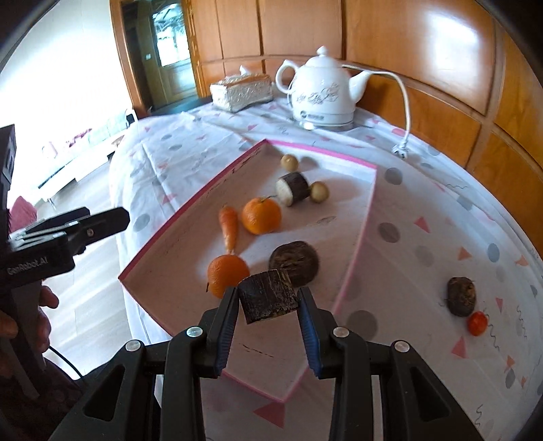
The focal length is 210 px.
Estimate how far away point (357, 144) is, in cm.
31.4
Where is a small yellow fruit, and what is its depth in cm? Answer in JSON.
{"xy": [319, 193], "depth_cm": 23.6}
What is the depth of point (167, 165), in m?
0.357
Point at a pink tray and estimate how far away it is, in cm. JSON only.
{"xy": [165, 277], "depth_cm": 19.9}
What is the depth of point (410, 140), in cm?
33.9
